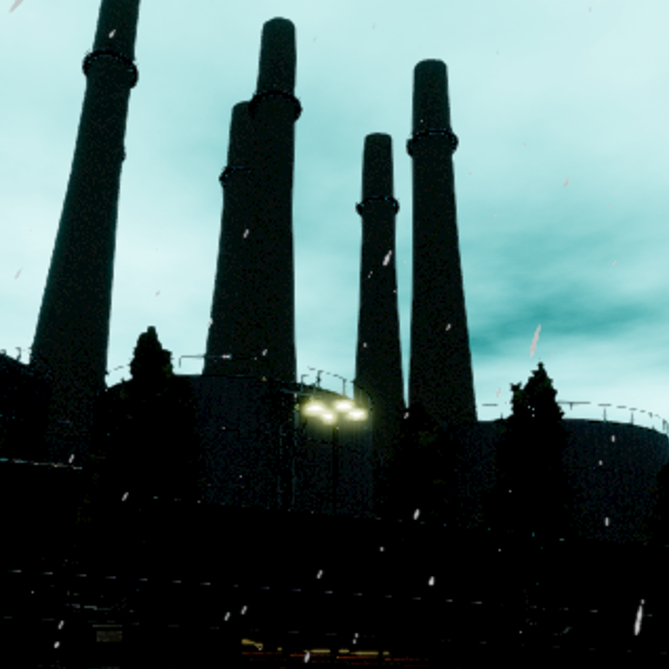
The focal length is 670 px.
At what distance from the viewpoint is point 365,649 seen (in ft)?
59.7

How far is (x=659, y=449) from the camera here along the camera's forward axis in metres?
46.5

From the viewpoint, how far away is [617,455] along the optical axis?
44174 millimetres

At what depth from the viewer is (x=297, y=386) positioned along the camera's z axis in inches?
1478

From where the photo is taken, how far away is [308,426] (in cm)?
3752

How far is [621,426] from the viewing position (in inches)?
1775

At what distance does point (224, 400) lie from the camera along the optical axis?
119 feet
